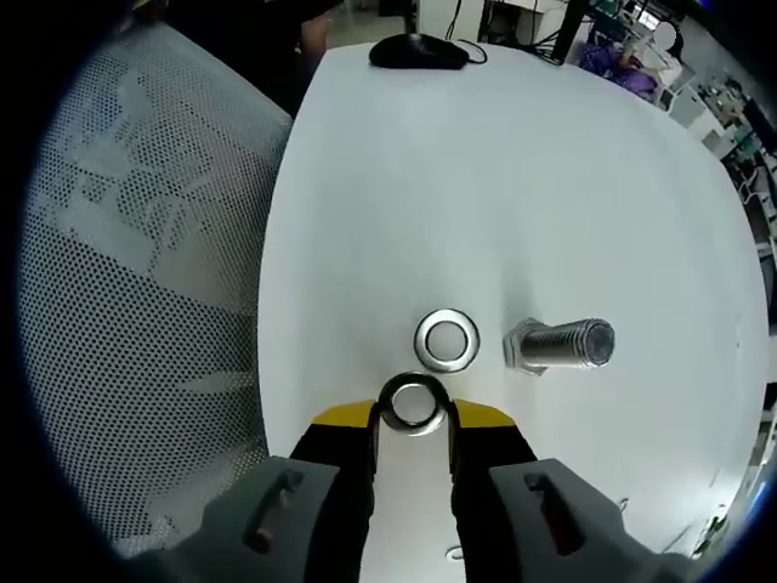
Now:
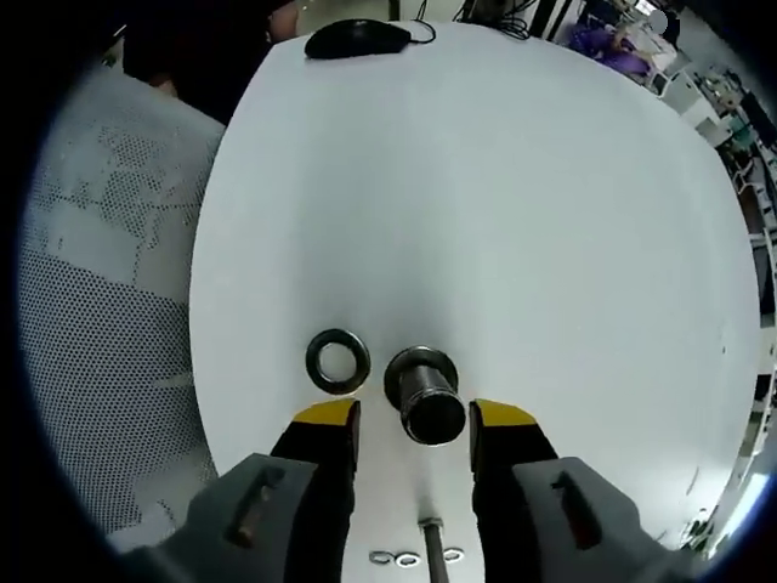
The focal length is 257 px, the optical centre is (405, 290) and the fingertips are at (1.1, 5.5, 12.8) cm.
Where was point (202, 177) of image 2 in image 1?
[267, 170]
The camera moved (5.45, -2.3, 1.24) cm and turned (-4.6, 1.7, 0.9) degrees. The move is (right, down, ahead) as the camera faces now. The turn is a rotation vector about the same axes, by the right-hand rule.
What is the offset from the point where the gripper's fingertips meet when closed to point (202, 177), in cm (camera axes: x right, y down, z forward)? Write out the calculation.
In image 1: (267, 170)
Lens distortion: too large to triangulate
Estimated depth ≈ 16.4 cm
Right of the camera ≈ -18.8 cm
Down from the camera ≈ -10.5 cm
Offset = (right, down, depth) - fingertips = (-18.8, -10.5, 16.4) - (1.1, 5.5, 12.8) = (-19.9, -16.0, 3.6) cm
Is that point where the fingertips would close? no
